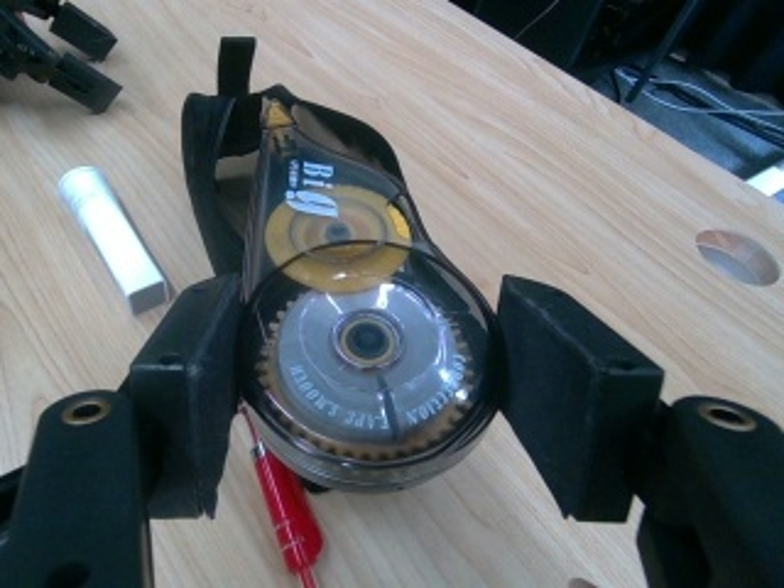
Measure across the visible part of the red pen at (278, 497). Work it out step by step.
True size ≈ 1.5 cm
Endpoints: (264, 502), (301, 490)
Apparent size = √((301 - 264)² + (502 - 490)²) = 39 px
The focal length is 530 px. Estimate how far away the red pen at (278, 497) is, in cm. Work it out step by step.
Depth = focal length · true size / apparent size = 530 · 1.5 / 39 = 20.4 cm
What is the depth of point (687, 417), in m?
0.07
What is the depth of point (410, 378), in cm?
9.0
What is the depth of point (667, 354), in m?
0.28
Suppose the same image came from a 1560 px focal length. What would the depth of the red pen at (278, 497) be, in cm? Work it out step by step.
Depth = focal length · true size / apparent size = 1560 · 1.5 / 39 = 60.0 cm
